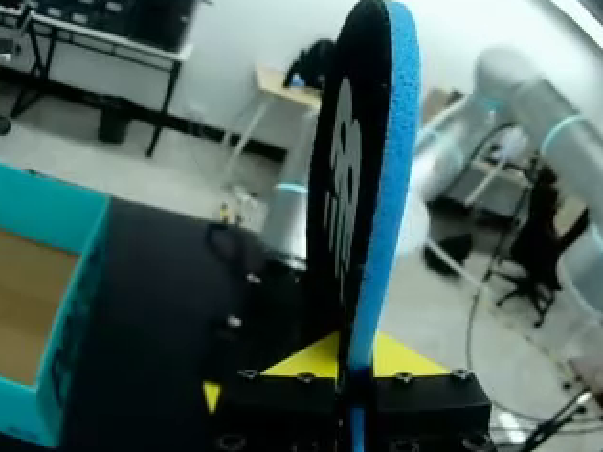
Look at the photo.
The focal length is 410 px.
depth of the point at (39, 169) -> ~206.4 centimetres
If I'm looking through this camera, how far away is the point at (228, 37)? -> ~281.4 centimetres
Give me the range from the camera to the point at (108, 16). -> ~219.5 centimetres
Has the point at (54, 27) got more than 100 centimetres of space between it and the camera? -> yes
